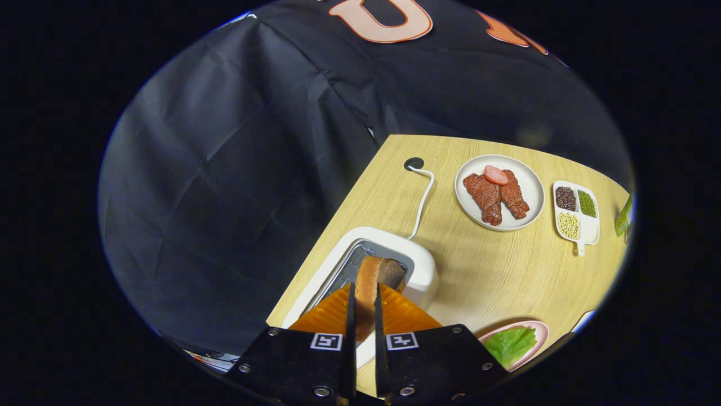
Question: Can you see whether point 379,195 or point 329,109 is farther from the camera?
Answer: Point 329,109

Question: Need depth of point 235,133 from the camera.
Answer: 19.6 in

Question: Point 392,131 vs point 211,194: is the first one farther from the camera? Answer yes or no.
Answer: Yes

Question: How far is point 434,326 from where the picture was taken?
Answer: 3.0 in

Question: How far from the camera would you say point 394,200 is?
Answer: 18.3 in

